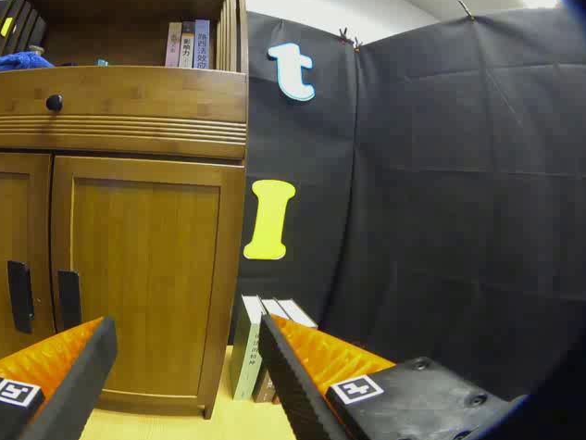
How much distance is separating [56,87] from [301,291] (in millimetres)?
1114

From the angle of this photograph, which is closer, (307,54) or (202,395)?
(202,395)

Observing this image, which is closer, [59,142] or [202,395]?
[59,142]

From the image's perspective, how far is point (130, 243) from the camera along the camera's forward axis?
1.169 feet

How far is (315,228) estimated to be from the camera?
1162 millimetres

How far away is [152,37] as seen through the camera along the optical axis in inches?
25.79

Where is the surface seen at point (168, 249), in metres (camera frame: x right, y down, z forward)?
(-0.166, 0.049, 0.378)

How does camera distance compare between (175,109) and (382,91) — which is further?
(382,91)

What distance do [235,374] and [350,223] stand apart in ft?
2.618

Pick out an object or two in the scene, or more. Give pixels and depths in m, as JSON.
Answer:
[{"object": "cabinet", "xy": [91, 217], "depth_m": 0.330}]

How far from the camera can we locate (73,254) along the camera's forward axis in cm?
32.8

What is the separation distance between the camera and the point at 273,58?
1.009 meters

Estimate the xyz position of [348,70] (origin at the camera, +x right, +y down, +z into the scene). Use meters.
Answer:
(0.309, -0.731, 1.193)

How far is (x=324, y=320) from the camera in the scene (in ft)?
4.126

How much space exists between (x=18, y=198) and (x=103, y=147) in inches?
6.26

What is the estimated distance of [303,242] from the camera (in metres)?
1.145

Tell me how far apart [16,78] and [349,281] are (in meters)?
1.257

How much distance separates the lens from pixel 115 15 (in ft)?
1.855
